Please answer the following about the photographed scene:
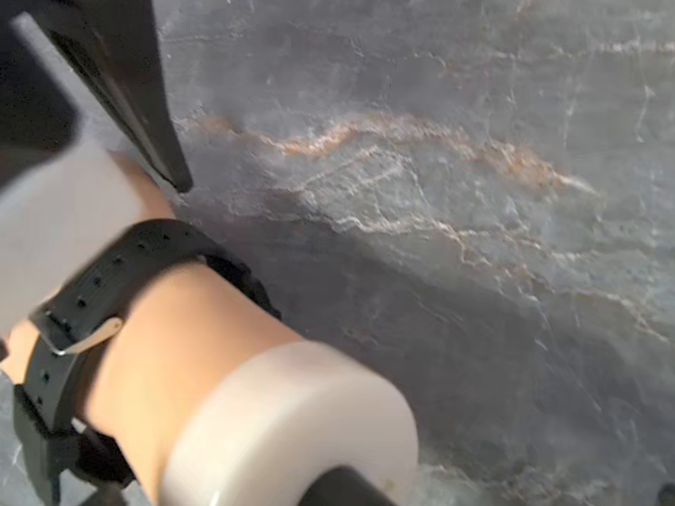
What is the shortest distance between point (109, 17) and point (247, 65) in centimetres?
11.9

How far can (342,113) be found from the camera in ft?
0.70

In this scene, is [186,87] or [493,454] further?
[186,87]

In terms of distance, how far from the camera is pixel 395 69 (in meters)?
0.21

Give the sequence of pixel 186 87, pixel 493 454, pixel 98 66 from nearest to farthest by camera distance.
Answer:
pixel 98 66 < pixel 493 454 < pixel 186 87

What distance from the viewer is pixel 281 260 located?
0.673 feet

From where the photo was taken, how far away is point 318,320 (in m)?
0.19

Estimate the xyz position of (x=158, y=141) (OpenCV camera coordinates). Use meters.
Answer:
(-0.049, -0.029, 0.151)

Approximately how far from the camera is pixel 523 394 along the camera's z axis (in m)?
0.15

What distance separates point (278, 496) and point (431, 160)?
0.13m

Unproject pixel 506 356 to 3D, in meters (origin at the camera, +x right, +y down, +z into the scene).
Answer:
(0.052, 0.029, 0.161)

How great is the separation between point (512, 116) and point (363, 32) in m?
0.08

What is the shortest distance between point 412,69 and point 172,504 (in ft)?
0.54

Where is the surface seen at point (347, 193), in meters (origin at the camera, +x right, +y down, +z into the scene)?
(0.005, -0.022, 0.201)

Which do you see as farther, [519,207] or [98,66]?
[519,207]

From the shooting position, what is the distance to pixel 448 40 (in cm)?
20.1

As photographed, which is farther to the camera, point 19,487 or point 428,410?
point 19,487

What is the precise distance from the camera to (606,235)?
0.514ft

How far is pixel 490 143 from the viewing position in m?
0.18

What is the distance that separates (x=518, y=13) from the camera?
19.1 centimetres

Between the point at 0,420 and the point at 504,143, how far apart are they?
0.23 m

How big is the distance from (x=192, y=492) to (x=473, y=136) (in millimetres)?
141

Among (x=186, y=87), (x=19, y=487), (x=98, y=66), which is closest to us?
(x=98, y=66)
